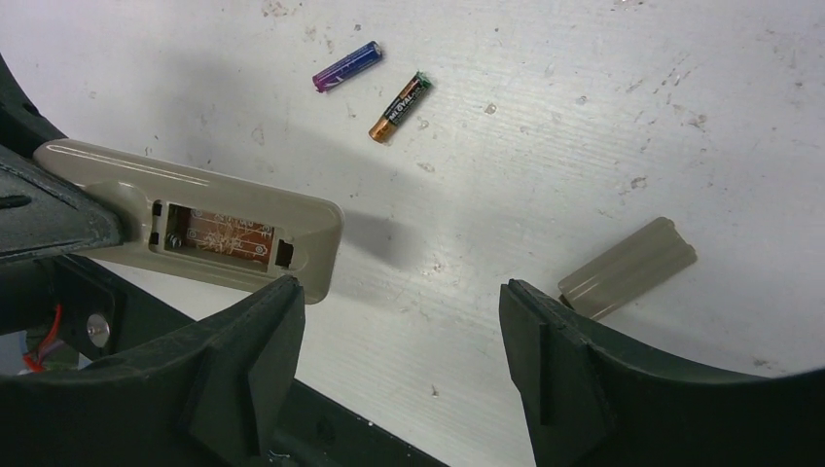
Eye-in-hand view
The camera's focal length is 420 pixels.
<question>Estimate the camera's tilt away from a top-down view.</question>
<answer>24°</answer>
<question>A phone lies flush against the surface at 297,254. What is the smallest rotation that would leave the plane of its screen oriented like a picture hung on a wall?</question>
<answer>59°</answer>
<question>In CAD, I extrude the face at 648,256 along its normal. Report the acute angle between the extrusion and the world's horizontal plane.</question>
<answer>80°</answer>
